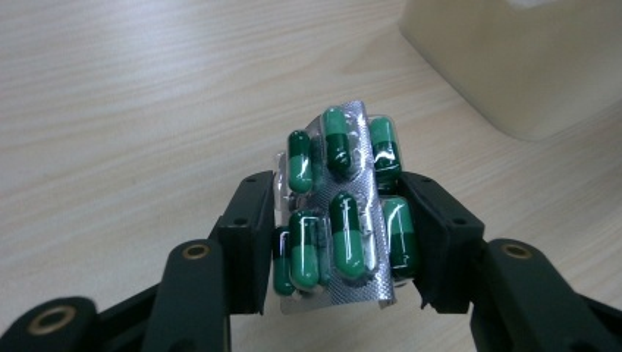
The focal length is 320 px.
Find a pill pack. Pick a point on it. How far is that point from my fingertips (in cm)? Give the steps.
Where the fingertips would meet: at (339, 194), depth: about 11.2 cm
Pill pack: at (344, 220), depth: about 8.3 cm
Ahead = object depth - fingertip depth = 8.3 - 11.2 = -2.9 cm
Right of the fingertips: about -0.2 cm
Down from the fingertips: about 0.5 cm
Distance = sqrt(ahead^2 + right^2 + down^2) = sqrt((-2.9)^2 + (-0.2)^2 + 0.5^2) = 2.9 cm
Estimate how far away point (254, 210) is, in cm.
8.0
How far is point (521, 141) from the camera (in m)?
0.202
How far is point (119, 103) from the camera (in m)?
0.179
